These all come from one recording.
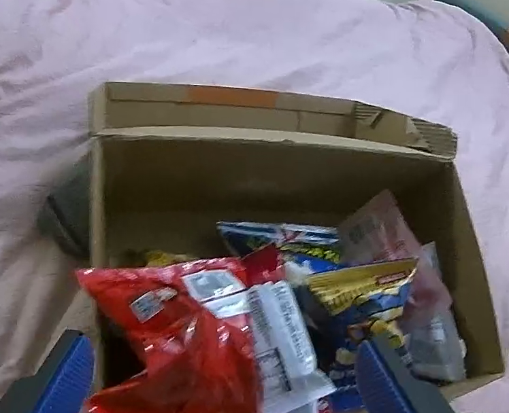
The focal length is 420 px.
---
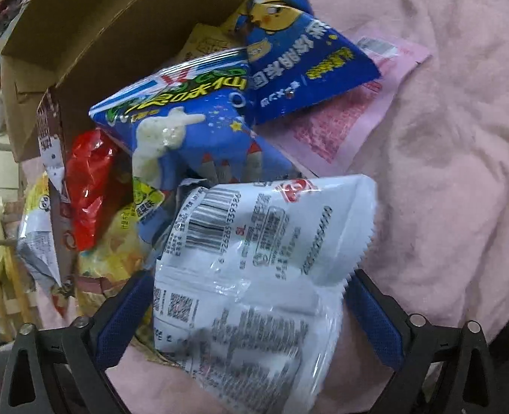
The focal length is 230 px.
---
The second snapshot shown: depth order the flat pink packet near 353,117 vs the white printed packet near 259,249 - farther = flat pink packet
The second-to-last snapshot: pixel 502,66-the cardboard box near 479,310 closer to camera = cardboard box near 479,310
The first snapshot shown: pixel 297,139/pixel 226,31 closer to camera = pixel 297,139
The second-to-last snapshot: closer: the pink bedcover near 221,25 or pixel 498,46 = pink bedcover near 221,25
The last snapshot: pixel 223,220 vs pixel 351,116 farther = pixel 351,116
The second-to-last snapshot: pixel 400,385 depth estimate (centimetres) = 8.9
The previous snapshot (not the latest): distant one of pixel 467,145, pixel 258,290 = pixel 467,145
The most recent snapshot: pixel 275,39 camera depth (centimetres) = 9.3
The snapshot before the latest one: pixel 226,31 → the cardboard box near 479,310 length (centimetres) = 70.4
